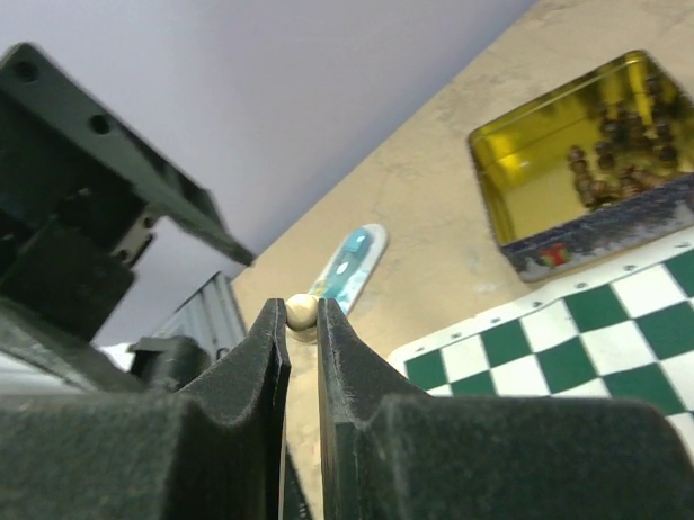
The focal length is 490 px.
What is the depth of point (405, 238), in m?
0.562
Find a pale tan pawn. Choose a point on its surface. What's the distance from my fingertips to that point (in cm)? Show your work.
Where the fingertips would meet: pixel (302, 307), depth ≈ 15.0 cm
Pale tan pawn: pixel (303, 303), depth ≈ 13.8 cm
Forward = object depth − fingertip depth = 13.8 − 15.0 = -1.2 cm
Right of the fingertips ≈ 0.0 cm
Down from the fingertips ≈ -0.2 cm
Total distance = √(forward² + right² + down²) = √((-1.2)² + 0.0² + (-0.2)²) = 1.2 cm
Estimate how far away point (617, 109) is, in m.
0.427
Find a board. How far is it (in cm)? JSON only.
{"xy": [638, 329], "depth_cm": 34.8}
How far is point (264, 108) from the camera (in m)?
0.668
